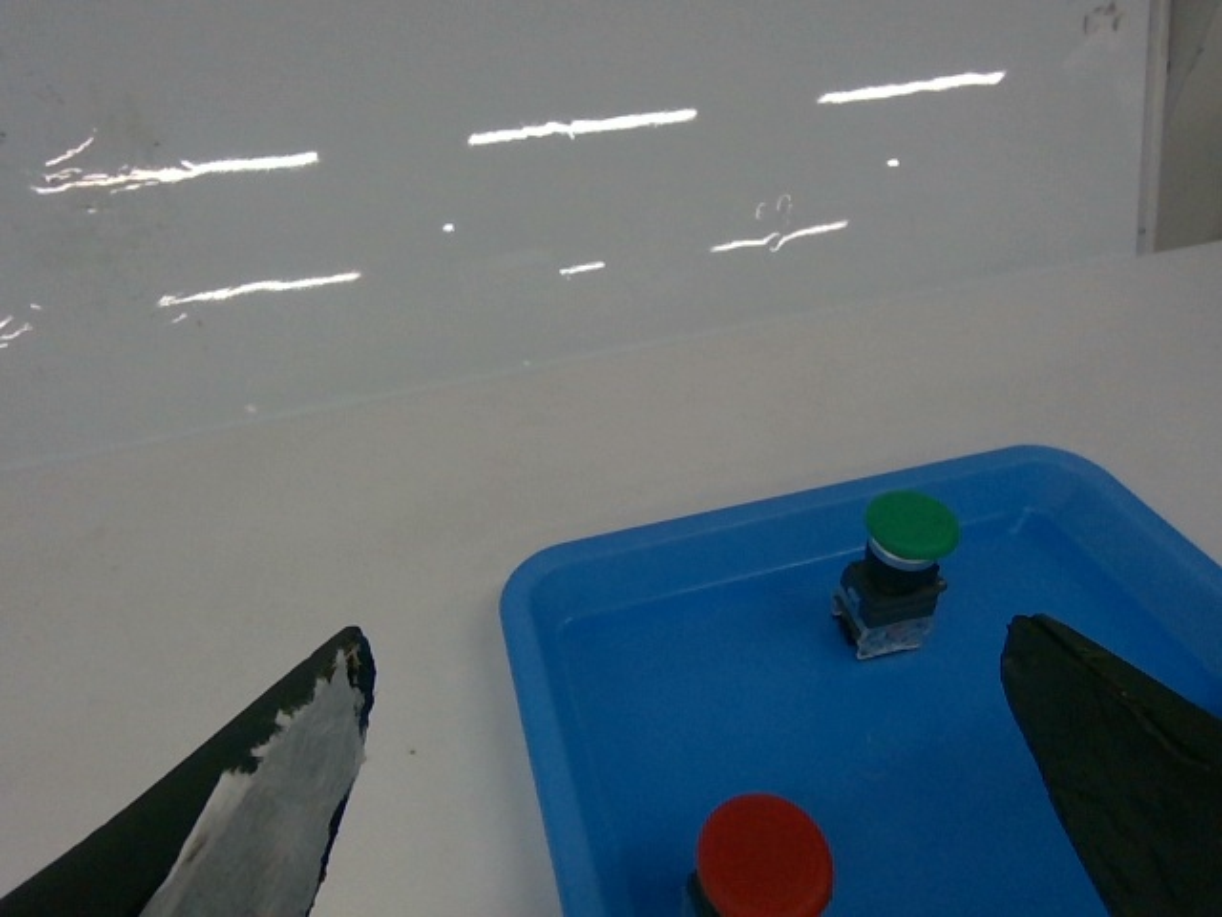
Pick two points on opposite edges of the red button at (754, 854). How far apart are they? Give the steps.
True size ≈ 3.7 cm
Endpoints: (697, 854), (831, 854)
Size in pixels = 831 − 697 = 134 px
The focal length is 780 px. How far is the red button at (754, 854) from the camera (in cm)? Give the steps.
Distance = focal length × true size ÷ size in pixels = 780 × 3.7 ÷ 134 = 21.5 cm
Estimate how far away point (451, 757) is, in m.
0.321
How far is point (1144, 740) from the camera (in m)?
0.079
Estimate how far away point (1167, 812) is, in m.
0.077
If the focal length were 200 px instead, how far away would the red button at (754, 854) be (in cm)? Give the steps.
Distance = focal length × true size ÷ size in pixels = 200 × 3.7 ÷ 134 = 5.5 cm
